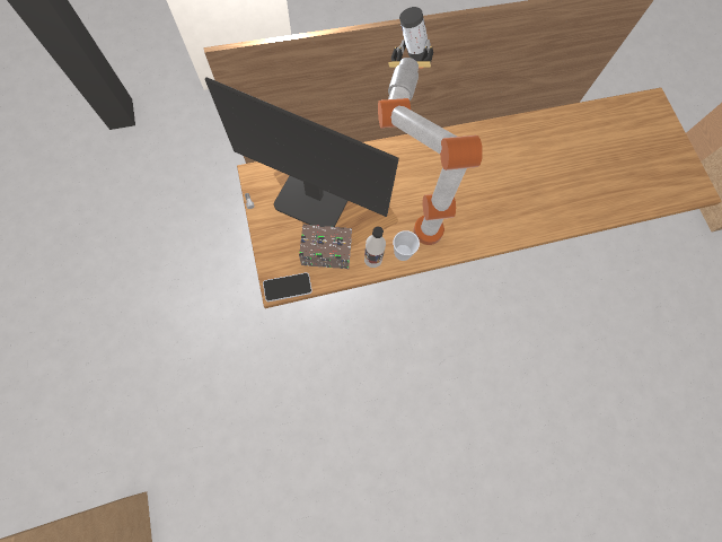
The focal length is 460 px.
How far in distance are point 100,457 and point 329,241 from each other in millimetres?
1409

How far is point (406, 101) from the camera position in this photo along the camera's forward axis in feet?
4.216

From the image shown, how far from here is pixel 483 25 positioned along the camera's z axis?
1.671 m

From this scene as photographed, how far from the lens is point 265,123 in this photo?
1244mm

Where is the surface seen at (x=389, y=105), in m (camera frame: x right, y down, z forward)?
(0.080, -0.457, 1.278)

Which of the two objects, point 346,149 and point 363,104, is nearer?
point 346,149

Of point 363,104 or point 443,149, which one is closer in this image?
point 443,149

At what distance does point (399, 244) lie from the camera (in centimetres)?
152.8

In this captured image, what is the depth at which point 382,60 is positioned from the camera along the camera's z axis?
1.721m

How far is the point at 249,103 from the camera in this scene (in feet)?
3.894

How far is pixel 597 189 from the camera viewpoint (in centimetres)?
163.3

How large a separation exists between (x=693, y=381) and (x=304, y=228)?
1996 millimetres

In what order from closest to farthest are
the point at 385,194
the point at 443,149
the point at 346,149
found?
1. the point at 443,149
2. the point at 346,149
3. the point at 385,194

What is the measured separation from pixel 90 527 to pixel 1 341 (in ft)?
3.533

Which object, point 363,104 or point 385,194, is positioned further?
point 363,104

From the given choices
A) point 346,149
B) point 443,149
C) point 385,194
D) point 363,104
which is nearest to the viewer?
point 443,149

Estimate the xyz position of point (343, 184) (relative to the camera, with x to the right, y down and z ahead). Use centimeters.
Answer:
(-5.0, -25.4, 136.3)

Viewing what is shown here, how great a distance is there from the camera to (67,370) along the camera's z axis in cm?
206.9

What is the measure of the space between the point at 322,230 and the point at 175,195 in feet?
4.043

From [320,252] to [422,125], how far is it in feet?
1.594

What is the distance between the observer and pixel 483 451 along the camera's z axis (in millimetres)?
2016

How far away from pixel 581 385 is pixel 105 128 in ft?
8.834

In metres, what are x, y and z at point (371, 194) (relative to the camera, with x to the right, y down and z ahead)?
(0.032, -0.222, 1.344)
